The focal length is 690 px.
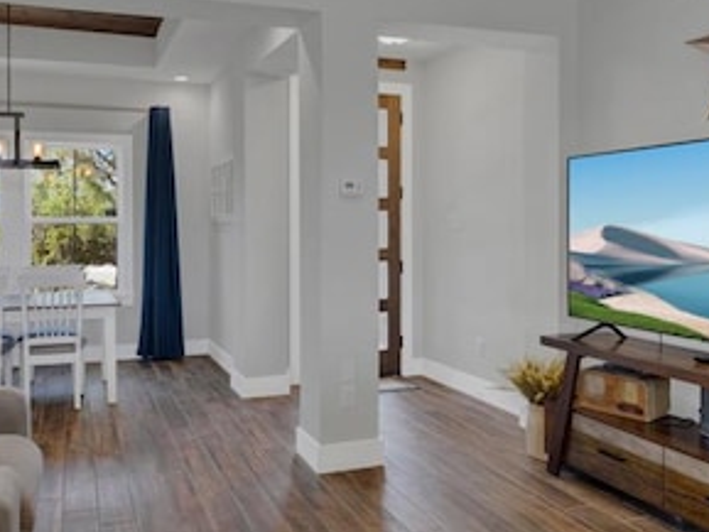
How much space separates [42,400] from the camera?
498 cm

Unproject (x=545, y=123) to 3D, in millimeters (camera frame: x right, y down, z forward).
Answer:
(1121, -853, 4143)

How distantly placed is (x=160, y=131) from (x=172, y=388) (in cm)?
239

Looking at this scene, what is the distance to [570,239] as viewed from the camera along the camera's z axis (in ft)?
11.7

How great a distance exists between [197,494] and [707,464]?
7.20 ft

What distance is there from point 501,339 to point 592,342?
149 centimetres

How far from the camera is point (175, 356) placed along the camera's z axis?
20.9 ft

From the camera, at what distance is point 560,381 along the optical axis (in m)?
3.69

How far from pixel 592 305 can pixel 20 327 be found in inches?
144

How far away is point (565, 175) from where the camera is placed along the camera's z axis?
3.99m

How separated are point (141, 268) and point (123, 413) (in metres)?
2.04

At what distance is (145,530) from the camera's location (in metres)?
2.90

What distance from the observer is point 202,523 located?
2991 mm

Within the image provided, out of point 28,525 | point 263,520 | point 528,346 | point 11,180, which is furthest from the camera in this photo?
point 11,180

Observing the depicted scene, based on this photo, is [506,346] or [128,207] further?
[128,207]

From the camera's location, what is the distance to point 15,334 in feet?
15.4

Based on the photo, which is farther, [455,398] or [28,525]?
[455,398]

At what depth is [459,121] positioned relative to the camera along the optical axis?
17.3ft

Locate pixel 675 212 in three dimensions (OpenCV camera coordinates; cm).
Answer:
(135, -24, 301)

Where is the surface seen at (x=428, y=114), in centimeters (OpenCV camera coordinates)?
(59, -126, 566)

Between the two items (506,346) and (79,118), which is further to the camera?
(79,118)

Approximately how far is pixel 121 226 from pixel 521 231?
12.3ft

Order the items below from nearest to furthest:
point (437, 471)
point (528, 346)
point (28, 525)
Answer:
point (28, 525) < point (437, 471) < point (528, 346)
